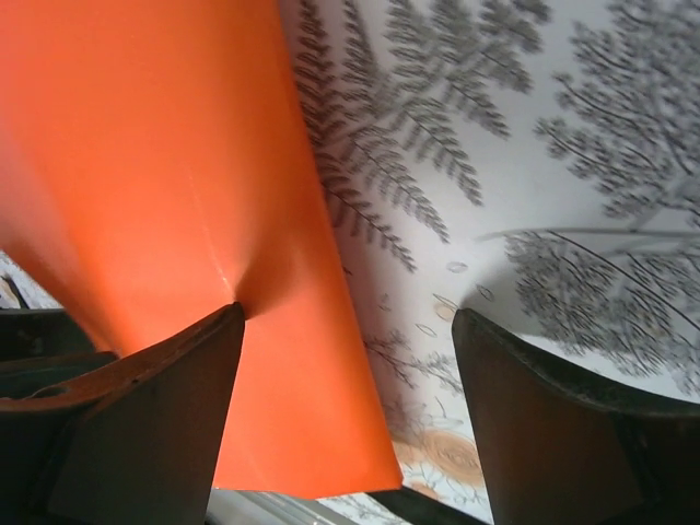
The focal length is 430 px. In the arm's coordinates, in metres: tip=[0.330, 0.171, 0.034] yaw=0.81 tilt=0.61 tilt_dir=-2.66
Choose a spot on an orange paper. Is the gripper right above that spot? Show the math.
Orange paper: pixel (161, 194)
Where the gripper would land: (378, 282)
Error right in the picture: about -0.069 m
Error up in the picture: about 0.032 m
Picture right, in the arm's axes = (cos(yaw), sin(yaw)) = (cos(0.81), sin(0.81)) = (0.689, 0.724)
Picture up, in the arm's axes = (-sin(yaw), cos(yaw)) = (-0.724, 0.689)
Move = error right * picture right + error up * picture up = -0.069 * (0.689, 0.724) + 0.032 * (-0.724, 0.689) = (-0.071, -0.028) m
New position = tip + move = (0.330, 0.171) + (-0.071, -0.028) = (0.259, 0.143) m
Length of the move = sqrt((-0.071)^2 + (-0.028)^2) = 0.076 m
Lined up (within 0.02 m)? 0.076 >= 0.02, so no
